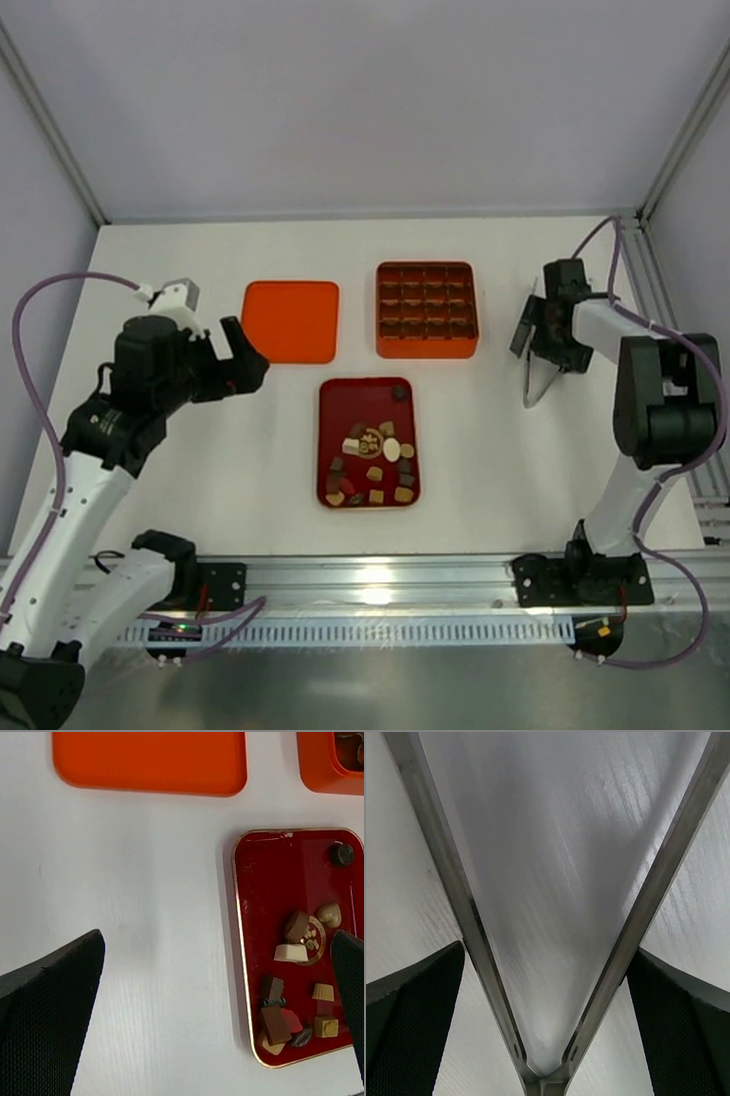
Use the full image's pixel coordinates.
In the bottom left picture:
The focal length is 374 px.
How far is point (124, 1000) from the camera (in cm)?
33.5
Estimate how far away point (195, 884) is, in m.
0.367
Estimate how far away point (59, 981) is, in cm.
10.8
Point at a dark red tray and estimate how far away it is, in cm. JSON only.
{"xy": [281, 868], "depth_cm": 40.2}
